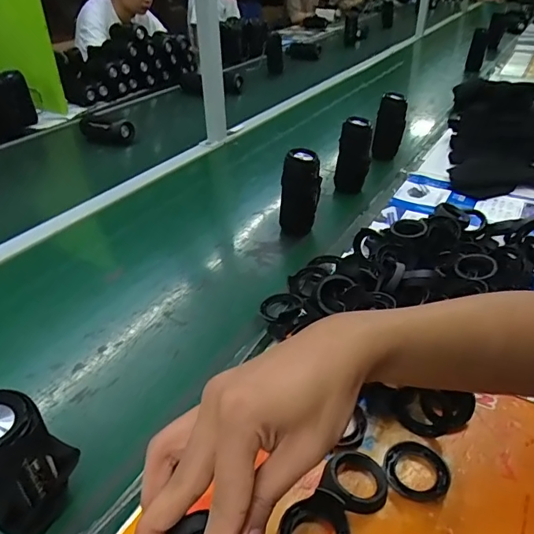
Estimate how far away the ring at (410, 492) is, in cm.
45.0
